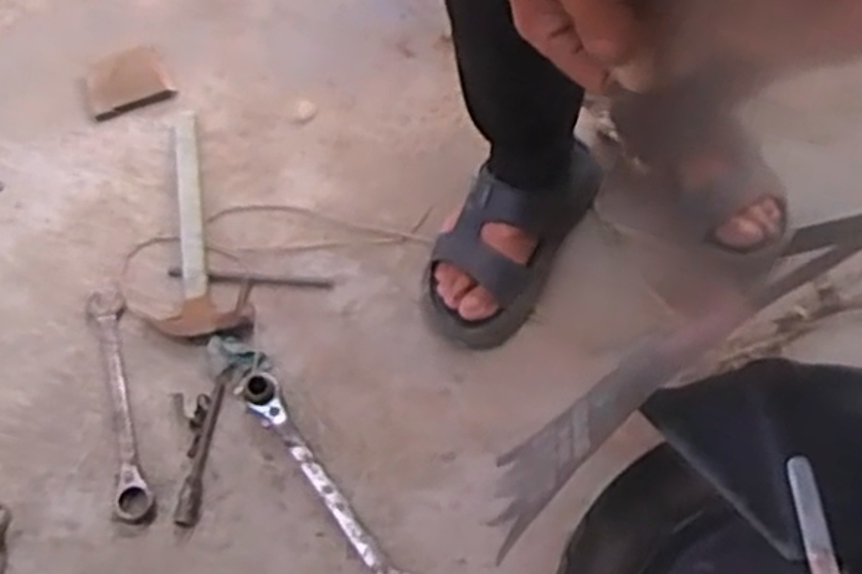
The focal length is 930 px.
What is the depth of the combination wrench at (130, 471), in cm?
100.8
